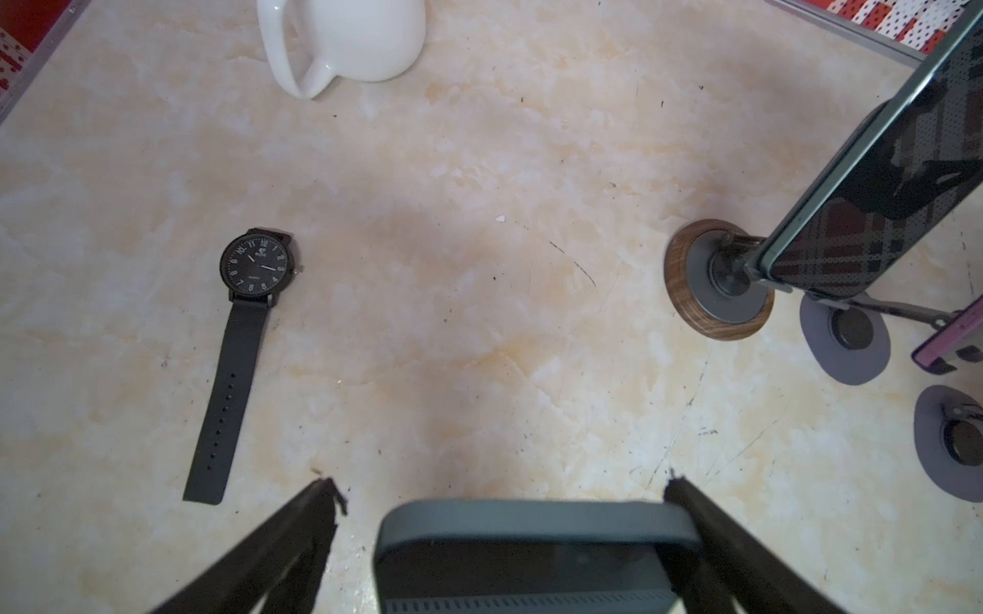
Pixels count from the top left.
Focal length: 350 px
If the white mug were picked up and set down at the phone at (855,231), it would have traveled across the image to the right.
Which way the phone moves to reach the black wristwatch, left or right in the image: left.
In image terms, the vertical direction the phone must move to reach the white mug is up.
